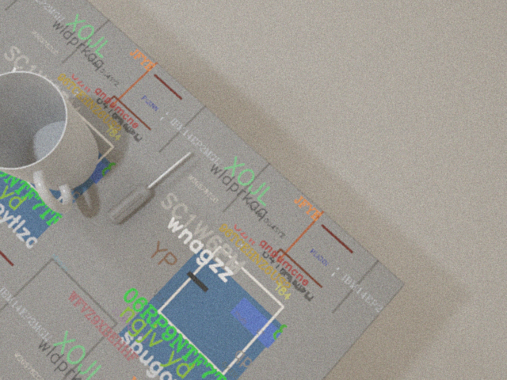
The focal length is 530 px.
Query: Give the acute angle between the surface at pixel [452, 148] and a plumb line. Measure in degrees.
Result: around 90°
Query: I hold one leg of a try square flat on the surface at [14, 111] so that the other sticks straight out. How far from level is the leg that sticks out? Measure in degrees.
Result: around 3°
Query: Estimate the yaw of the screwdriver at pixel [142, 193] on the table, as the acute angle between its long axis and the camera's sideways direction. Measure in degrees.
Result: around 42°
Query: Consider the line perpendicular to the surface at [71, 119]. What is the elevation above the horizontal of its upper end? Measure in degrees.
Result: around 1°
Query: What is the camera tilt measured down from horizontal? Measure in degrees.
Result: around 78°
